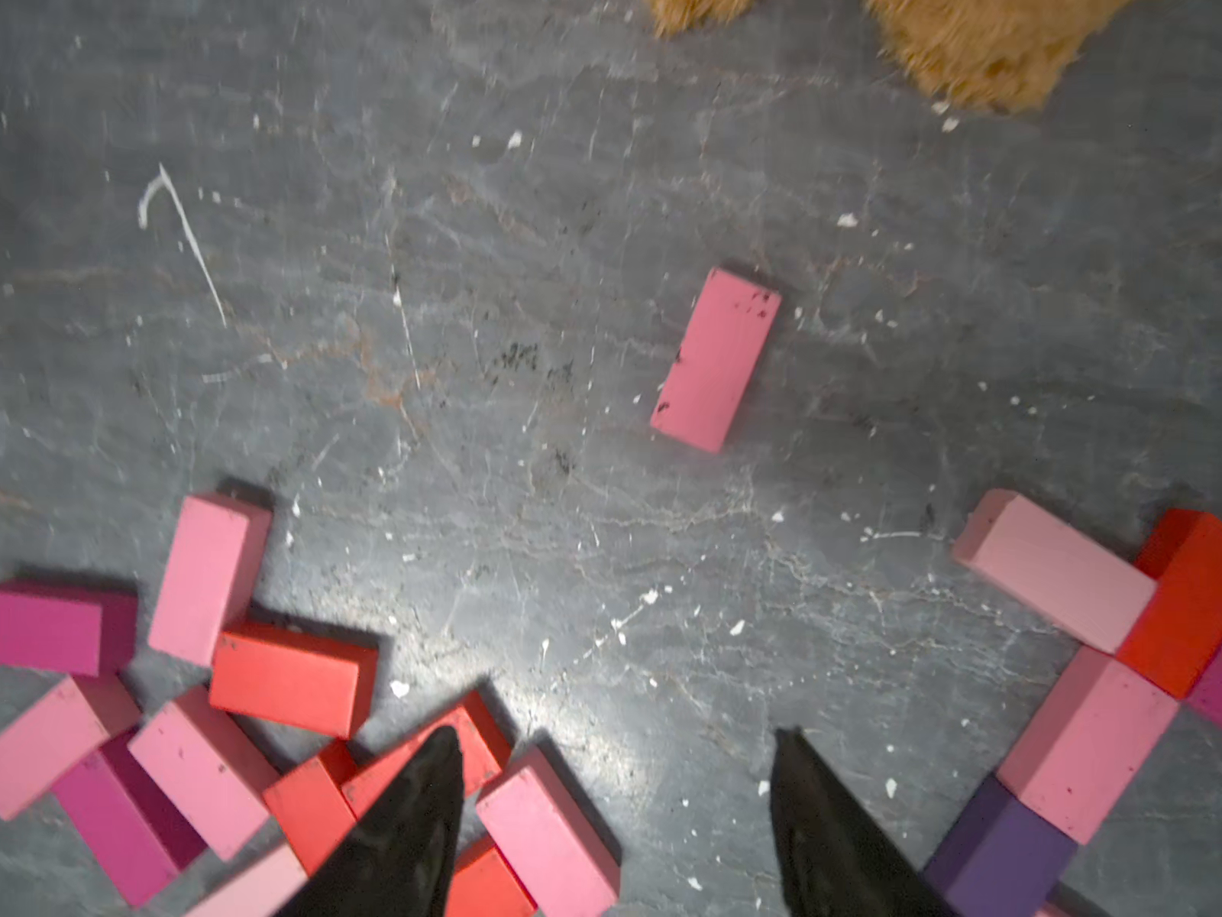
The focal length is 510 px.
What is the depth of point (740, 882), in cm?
21.2
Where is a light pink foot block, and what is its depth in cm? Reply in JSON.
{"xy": [1019, 545], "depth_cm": 18.9}
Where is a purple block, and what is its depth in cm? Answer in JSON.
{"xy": [1003, 854], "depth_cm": 19.0}
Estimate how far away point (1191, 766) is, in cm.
20.1
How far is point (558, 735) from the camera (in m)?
0.216
